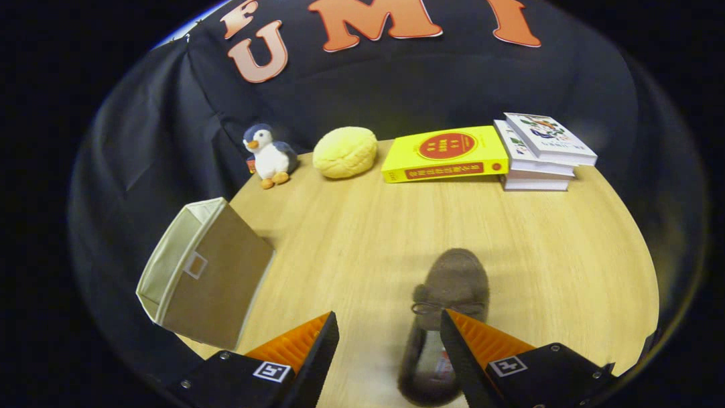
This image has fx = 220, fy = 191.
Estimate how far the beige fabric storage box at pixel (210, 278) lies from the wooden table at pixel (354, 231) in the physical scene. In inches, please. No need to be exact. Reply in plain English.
A straight line from the wooden table at pixel (354, 231) to the beige fabric storage box at pixel (210, 278) would be 11 in long.
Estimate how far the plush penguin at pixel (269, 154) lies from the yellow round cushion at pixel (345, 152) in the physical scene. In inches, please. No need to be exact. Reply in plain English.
A straight line from the yellow round cushion at pixel (345, 152) to the plush penguin at pixel (269, 154) would be 11 in long.
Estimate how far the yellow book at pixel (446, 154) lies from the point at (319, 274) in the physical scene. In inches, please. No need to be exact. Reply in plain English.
A straight line from the point at (319, 274) to the yellow book at pixel (446, 154) would be 15 in long.
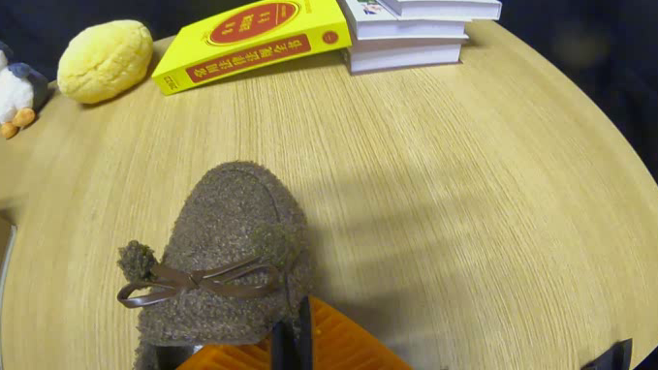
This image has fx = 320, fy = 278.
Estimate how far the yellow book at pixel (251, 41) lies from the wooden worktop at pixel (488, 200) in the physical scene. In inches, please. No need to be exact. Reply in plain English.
A straight line from the wooden worktop at pixel (488, 200) to the yellow book at pixel (251, 41) would be 13 in long.
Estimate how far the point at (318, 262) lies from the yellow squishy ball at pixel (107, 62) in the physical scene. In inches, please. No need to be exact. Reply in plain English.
A straight line from the yellow squishy ball at pixel (107, 62) to the point at (318, 262) would be 17 in long.
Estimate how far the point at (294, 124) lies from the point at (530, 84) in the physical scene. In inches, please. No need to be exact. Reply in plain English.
A straight line from the point at (530, 84) to the point at (294, 124) would be 12 in long.
